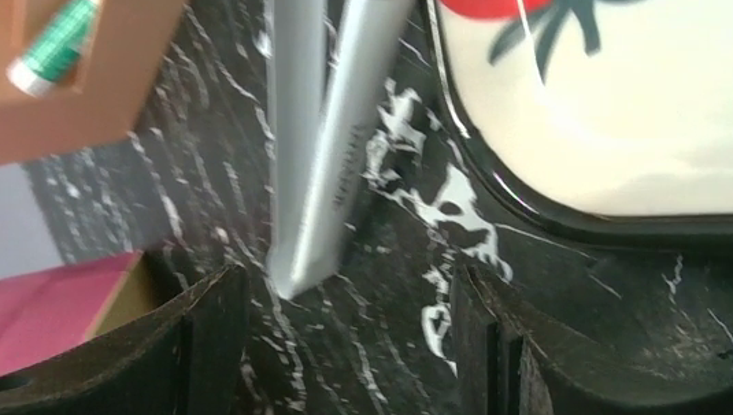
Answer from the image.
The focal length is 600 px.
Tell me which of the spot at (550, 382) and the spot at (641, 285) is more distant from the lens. The spot at (641, 285)
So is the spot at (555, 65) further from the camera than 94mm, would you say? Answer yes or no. Yes
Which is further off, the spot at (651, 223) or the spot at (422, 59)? The spot at (422, 59)
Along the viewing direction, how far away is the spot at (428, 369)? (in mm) ~224mm
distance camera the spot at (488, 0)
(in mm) ~149mm
